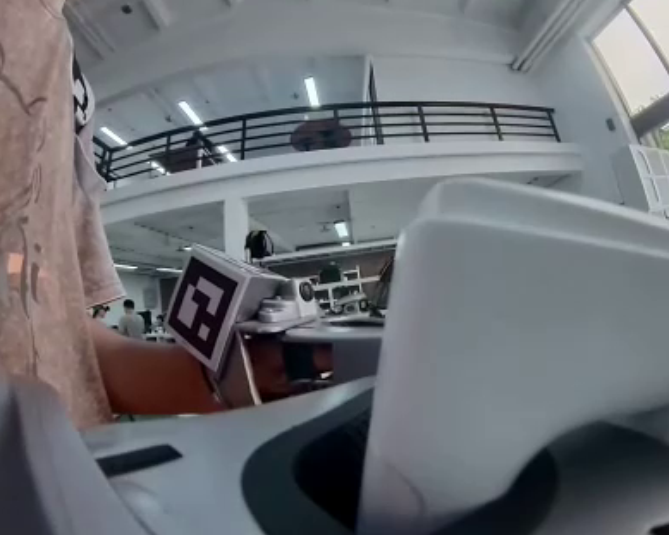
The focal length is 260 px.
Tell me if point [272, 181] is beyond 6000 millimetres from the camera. No
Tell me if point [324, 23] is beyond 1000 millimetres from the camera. Yes
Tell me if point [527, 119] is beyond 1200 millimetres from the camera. Yes
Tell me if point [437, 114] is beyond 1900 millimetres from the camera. Yes
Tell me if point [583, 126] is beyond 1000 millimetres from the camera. Yes
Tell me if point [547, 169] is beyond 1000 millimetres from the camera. Yes
